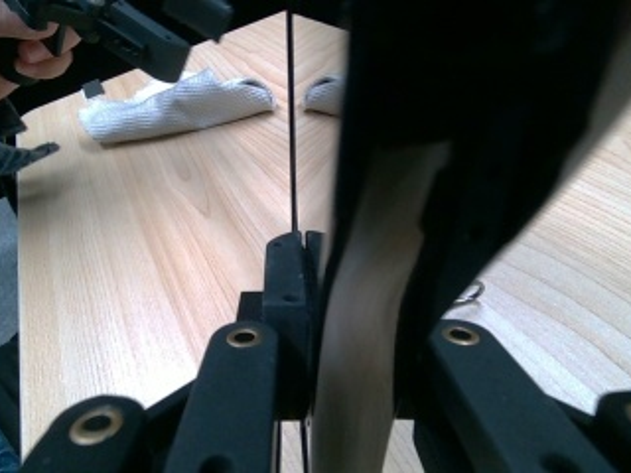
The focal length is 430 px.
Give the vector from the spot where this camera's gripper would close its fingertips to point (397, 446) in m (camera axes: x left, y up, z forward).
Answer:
(-0.028, -0.069, 0.046)

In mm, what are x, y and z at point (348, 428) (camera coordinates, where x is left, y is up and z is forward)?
(-5, -33, 74)

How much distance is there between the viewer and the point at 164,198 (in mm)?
295

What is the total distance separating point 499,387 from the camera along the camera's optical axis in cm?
6.2

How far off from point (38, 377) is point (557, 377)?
0.234 metres

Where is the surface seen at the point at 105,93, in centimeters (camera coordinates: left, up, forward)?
(22.8, 15.5, 44.8)

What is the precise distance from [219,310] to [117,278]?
74 mm

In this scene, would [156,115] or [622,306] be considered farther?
[156,115]

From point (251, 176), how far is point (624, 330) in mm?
220

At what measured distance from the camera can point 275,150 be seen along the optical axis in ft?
1.031

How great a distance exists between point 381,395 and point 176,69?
212 mm

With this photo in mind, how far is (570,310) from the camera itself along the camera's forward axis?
7.45 inches

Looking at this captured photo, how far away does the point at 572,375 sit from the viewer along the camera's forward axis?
0.170m

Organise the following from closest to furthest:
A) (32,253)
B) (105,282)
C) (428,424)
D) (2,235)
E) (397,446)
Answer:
(428,424) → (397,446) → (105,282) → (32,253) → (2,235)

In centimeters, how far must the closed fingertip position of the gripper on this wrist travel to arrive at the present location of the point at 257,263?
13.0

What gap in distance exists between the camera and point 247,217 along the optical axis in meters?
0.266

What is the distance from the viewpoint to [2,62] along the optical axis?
0.250 m

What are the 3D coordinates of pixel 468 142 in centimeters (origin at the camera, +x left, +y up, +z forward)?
(-1.7, 1.0, 4.8)

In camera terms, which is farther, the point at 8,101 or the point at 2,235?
the point at 2,235

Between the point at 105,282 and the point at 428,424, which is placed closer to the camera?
the point at 428,424

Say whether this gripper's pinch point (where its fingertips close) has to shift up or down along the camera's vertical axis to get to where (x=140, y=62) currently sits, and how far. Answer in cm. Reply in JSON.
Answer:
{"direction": "up", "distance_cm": 10.2}

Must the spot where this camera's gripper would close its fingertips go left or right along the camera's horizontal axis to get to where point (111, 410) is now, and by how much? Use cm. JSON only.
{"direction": "left", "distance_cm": 3.0}

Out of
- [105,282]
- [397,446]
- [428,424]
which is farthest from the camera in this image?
[105,282]

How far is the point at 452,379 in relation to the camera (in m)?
0.064

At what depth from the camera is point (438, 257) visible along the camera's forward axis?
0.188 ft

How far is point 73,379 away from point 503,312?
204 millimetres

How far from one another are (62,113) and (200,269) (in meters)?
0.312
